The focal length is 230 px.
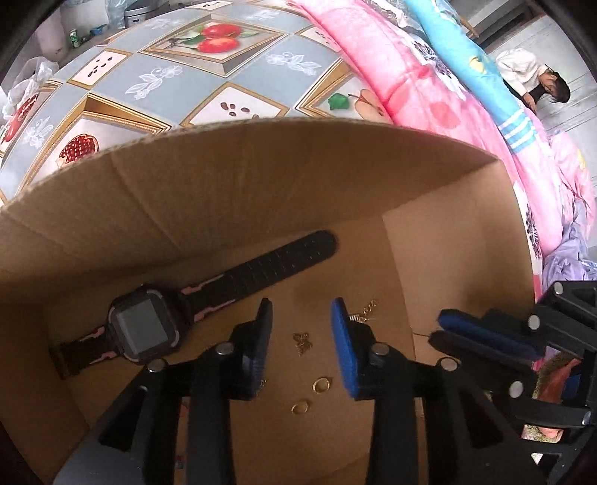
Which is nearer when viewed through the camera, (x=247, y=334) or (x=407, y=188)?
(x=247, y=334)

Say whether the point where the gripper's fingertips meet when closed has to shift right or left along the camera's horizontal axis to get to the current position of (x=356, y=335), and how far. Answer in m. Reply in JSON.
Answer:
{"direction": "right", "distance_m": 0.024}

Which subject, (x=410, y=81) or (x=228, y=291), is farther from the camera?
(x=410, y=81)

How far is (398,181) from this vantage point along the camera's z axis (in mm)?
96

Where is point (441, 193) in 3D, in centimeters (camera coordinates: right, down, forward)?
(8.9, -3.6, 12.0)

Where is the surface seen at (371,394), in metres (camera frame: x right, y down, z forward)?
(0.025, 0.048, 0.064)

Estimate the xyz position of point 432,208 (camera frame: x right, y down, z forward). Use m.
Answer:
(0.088, -0.029, 0.131)

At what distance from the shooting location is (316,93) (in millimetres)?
183

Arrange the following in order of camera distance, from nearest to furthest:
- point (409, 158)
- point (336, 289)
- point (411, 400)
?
point (411, 400) < point (409, 158) < point (336, 289)

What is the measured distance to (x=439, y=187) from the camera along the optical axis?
11.8 centimetres

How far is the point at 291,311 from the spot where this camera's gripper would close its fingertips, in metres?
0.016

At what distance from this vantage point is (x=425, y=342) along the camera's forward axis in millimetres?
165

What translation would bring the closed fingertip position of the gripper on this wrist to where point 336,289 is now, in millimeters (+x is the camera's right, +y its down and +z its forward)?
(27, -8, 27)

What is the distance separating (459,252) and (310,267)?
3.92 inches

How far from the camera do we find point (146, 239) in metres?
0.074

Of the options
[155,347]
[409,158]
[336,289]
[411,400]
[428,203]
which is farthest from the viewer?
[336,289]

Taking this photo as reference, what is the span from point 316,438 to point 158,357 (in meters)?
0.130

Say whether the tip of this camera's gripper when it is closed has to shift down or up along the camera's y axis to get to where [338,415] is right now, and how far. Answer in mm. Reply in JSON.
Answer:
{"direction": "down", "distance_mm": 92}

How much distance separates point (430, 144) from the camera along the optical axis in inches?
2.44

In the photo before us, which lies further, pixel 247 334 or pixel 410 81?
pixel 410 81

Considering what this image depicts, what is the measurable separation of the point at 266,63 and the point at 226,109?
0.082 m

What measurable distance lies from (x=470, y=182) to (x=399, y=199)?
0.050 m

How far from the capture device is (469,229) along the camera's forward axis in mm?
107

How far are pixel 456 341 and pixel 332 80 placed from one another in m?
0.251

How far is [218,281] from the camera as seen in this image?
0.424 ft

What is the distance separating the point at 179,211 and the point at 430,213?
143mm

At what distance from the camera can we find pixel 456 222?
0.380ft
